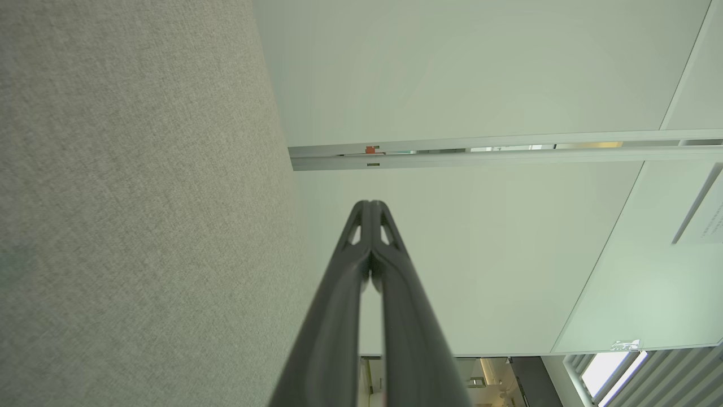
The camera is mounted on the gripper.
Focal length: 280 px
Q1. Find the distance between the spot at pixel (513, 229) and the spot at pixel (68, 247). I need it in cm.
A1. Just about 96.8 centimetres.

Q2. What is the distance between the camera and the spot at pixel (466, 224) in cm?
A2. I'd say 86.5 centimetres.

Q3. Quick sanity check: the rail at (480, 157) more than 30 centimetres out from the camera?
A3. yes

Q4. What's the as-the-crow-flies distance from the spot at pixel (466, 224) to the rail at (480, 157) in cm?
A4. I get 22.8 centimetres.

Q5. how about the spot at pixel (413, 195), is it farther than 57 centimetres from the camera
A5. yes

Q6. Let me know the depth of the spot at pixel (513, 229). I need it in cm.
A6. Maybe 86.6 centimetres.

